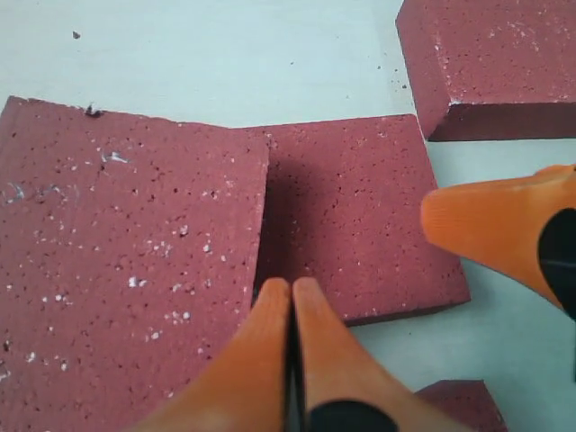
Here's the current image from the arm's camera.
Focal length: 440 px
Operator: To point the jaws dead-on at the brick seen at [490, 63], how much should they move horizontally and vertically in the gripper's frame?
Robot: 13.9 cm to the right, 4.9 cm up
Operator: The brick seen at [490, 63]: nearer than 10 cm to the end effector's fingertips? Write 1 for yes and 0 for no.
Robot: 0
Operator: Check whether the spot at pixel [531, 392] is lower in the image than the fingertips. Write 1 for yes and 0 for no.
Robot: 1
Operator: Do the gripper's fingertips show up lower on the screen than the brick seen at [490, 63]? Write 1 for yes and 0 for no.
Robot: 1
